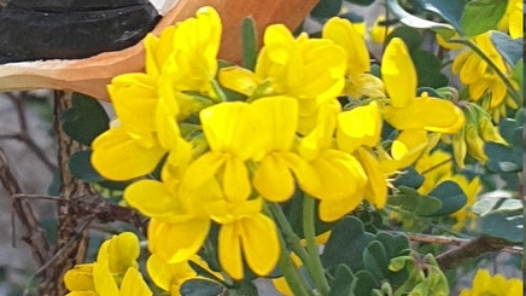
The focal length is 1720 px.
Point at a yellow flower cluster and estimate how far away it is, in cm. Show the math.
Pixel: (258, 135)
Endpoints: (95, 168), (450, 103)
Span in pixels = sqrt((450 - 95)^2 + (168 - 103)^2) = 361 px
Physical span: about 6.1 cm
Depth = focal length * physical span / span in pixels = 1720 * 6.1 / 361 = 29.1 cm
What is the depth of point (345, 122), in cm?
29.5
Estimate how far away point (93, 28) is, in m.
0.350
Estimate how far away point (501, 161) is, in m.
0.361
